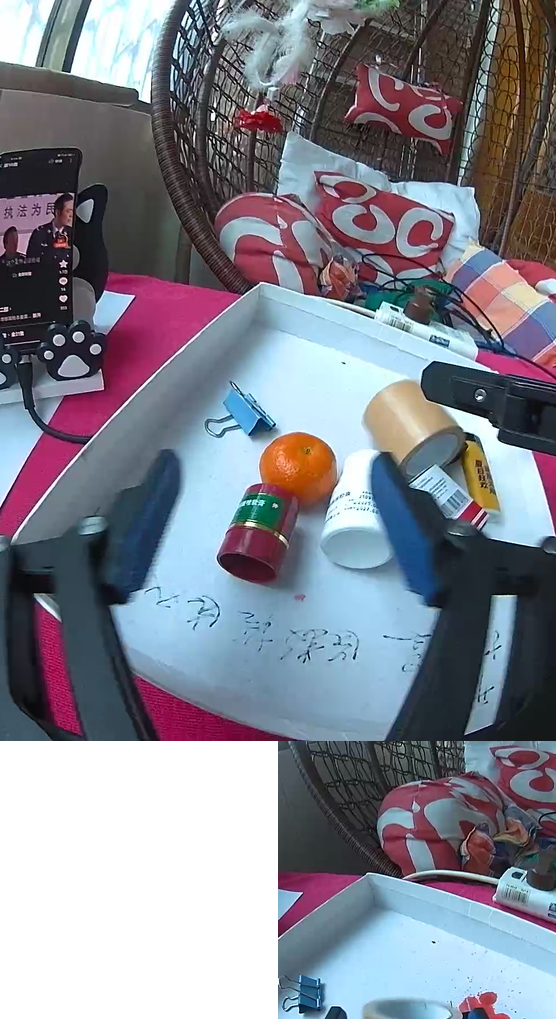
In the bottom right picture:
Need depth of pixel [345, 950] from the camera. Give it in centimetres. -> 25 centimetres.
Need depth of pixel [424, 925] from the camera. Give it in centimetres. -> 26 centimetres.
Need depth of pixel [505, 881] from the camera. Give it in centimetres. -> 27 centimetres.
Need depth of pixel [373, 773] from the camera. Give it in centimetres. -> 52 centimetres.
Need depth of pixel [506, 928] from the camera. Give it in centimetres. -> 21 centimetres.
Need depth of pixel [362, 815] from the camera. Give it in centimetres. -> 43 centimetres.
